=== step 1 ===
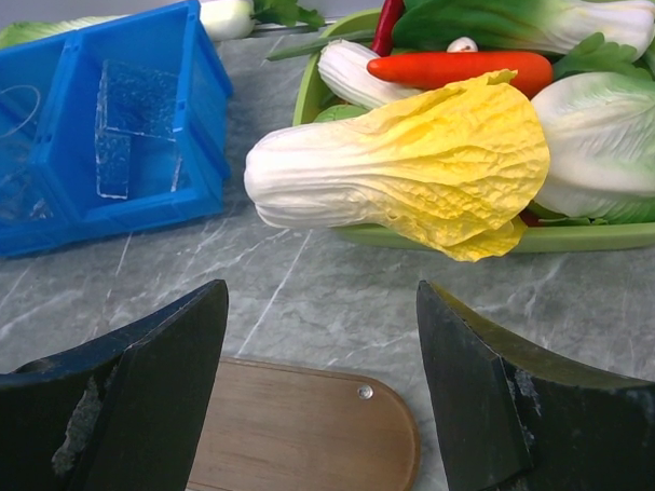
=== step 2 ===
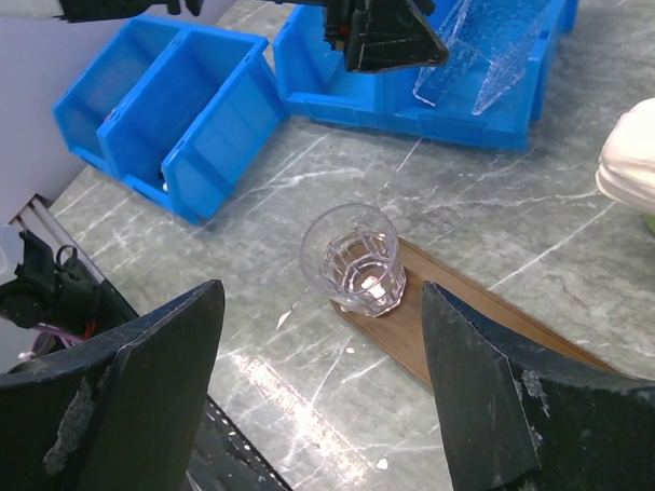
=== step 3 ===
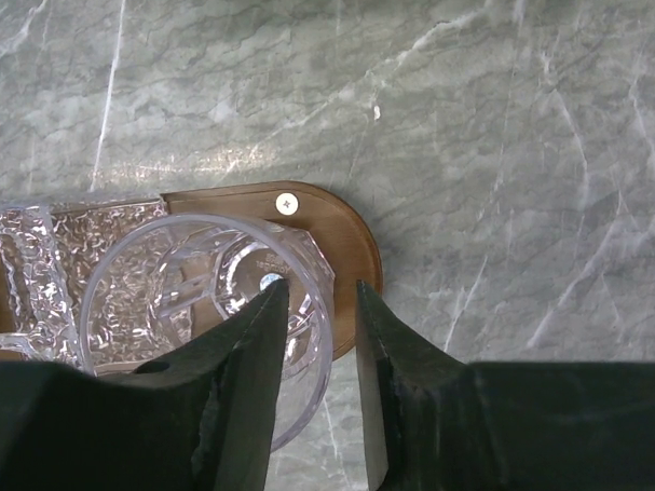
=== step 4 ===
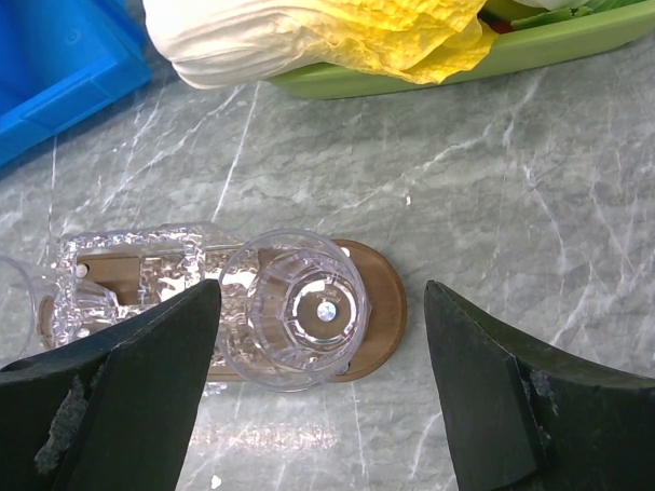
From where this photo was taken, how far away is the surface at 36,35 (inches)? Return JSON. {"estimate_in": 17.6}
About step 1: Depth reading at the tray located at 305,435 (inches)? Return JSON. {"estimate_in": 12.9}
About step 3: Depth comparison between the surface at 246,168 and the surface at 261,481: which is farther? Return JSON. {"estimate": "surface at 246,168"}
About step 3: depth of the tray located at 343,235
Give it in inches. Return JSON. {"estimate_in": 8.5}
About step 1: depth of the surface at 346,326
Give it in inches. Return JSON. {"estimate_in": 15.3}
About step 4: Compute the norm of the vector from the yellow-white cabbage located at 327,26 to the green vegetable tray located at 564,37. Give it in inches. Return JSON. {"estimate_in": 6.0}
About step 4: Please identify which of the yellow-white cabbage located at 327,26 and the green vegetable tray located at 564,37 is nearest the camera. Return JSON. {"estimate": "yellow-white cabbage"}
